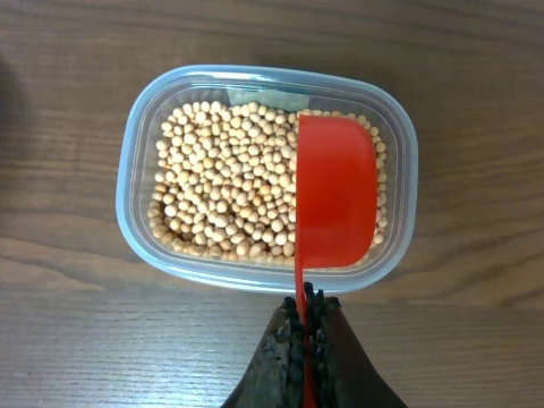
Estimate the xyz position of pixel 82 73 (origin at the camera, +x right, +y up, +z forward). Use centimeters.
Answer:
(-14.0, 9.7, 28.1)

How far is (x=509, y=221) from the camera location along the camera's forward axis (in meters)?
0.259

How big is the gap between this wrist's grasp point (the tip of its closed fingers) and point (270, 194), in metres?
0.128

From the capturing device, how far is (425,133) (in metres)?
0.267

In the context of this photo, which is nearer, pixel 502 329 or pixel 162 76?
pixel 162 76

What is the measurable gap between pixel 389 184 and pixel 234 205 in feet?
0.294

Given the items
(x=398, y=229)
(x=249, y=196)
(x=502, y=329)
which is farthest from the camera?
(x=502, y=329)

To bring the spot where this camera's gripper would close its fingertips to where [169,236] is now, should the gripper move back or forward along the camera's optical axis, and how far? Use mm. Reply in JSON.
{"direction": "forward", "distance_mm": 114}

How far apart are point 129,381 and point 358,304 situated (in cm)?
16.8

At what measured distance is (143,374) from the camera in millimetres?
261

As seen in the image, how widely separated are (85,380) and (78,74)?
22.0 cm

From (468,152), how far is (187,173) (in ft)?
0.665

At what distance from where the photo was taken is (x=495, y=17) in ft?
0.896

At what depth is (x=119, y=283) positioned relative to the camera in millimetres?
267

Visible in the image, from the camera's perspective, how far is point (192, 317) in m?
0.263

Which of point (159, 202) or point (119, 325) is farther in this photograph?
point (119, 325)

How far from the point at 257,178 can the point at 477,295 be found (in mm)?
181

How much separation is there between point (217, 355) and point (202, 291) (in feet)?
0.148

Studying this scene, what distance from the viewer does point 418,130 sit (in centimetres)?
26.8

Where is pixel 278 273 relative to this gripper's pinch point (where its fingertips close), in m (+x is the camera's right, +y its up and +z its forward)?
(-0.003, -0.002, 0.099)

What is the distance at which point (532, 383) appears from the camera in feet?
0.817

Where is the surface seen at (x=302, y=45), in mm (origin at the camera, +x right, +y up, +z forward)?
(23, 120, 277)

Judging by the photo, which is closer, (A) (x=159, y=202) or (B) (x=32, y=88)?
(A) (x=159, y=202)

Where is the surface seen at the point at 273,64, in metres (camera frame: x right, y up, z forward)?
(0.002, 0.105, 0.276)

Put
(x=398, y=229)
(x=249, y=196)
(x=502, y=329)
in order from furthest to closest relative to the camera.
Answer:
1. (x=502, y=329)
2. (x=249, y=196)
3. (x=398, y=229)

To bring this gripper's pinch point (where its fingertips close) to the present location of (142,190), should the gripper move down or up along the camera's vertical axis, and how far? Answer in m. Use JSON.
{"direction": "up", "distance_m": 0.042}

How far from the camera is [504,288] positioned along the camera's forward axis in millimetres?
255
